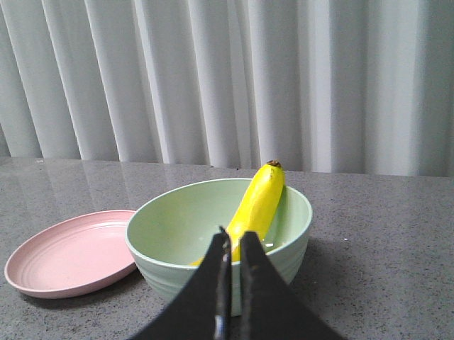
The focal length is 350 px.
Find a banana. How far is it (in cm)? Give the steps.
Position in the image: (254, 214)
Edge pixels: (240, 203), (271, 219)
Size in the image = sqrt((271 - 240)^2 + (219 - 203)^2) = 35 px
True size: about 4.1 cm
Distance from the camera = focal length * true size / size in the image = 350 * 4.1 / 35 = 41.0 cm
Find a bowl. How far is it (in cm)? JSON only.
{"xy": [171, 230], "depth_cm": 43.8}
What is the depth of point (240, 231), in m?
0.395
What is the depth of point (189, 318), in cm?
6.9
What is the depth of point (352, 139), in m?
0.697
